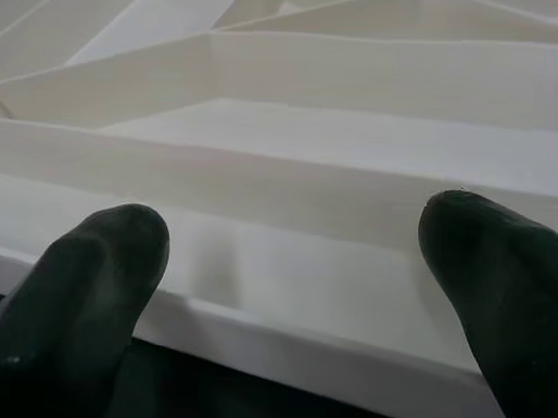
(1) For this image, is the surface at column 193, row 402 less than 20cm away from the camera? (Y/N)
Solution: Y
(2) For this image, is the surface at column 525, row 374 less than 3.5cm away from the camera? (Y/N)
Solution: N
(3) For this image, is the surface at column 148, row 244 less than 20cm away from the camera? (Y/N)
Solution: Y
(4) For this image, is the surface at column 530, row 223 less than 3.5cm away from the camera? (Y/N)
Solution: N
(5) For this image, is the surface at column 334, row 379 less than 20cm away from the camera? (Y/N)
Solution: Y
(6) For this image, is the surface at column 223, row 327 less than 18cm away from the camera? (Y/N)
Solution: Y
